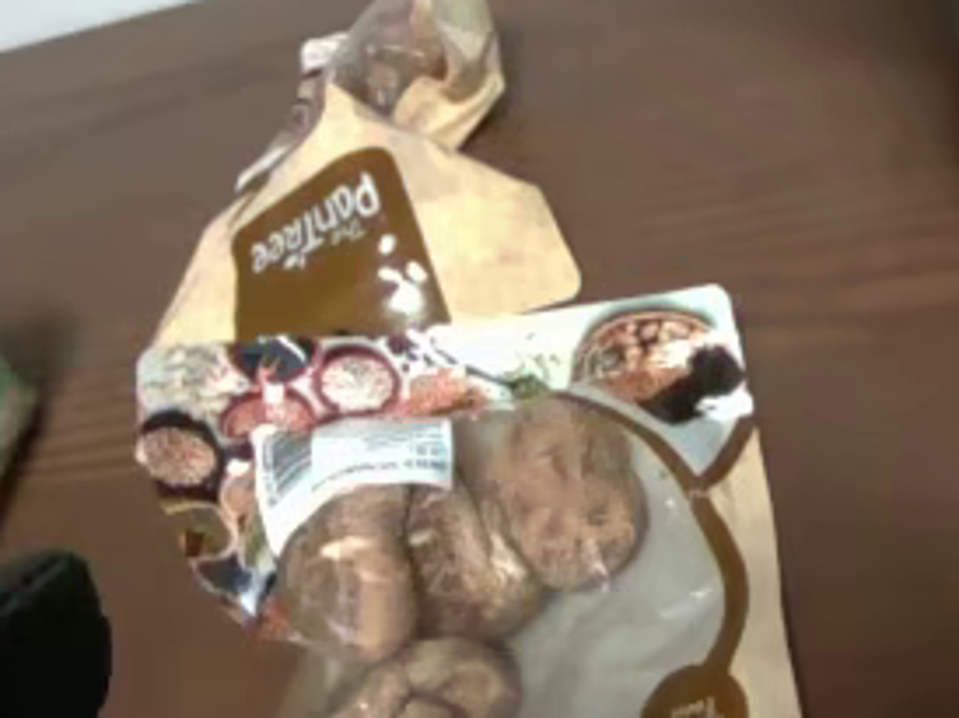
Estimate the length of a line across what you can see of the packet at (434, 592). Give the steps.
Physical size ≈ 12.7 cm
Endpoints: (233, 611), (773, 562)
Size in pixels = √((773 − 233)² + (611 − 562)²) = 542 px
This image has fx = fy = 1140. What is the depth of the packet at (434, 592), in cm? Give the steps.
Depth = focal length × physical size ÷ size in pixels = 1140 × 12.7 ÷ 542 = 26.7 cm
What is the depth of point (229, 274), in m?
0.377
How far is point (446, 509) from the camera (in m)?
0.253
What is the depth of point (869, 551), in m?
0.273
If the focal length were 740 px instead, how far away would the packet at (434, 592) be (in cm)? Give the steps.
Depth = focal length × physical size ÷ size in pixels = 740 × 12.7 ÷ 542 = 17.3 cm
